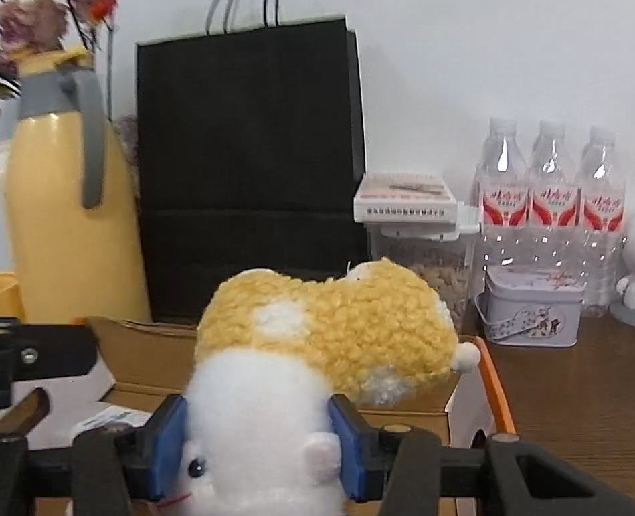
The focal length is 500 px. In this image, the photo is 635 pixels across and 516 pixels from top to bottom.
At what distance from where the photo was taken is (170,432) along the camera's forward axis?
107 millimetres

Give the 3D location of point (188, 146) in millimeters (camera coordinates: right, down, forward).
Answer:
(-142, -126, 535)

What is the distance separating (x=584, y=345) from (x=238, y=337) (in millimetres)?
462

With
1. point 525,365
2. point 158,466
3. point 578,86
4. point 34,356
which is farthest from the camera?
point 578,86

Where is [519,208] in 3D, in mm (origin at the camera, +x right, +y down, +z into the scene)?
(231, -58, 534)

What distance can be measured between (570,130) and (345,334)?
1.715ft

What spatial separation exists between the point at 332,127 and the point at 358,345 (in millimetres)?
362

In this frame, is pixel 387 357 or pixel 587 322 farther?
pixel 587 322

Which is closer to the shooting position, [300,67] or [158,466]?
[158,466]

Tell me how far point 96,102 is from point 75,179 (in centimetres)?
7.8

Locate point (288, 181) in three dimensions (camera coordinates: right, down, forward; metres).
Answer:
(-0.030, -0.080, 0.515)

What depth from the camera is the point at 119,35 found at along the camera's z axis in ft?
2.02

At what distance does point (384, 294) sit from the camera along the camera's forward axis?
0.561 feet

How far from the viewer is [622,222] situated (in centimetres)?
51.6

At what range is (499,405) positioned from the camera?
0.26 meters

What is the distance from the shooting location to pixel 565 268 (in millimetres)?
536

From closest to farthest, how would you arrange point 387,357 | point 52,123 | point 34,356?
1. point 34,356
2. point 387,357
3. point 52,123

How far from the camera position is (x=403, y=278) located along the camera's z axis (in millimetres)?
177

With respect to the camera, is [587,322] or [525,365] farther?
[587,322]

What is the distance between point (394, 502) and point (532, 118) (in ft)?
1.91

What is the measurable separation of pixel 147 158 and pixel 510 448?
53.8cm

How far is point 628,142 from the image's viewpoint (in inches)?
20.81

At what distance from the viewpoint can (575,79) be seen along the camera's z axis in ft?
1.72
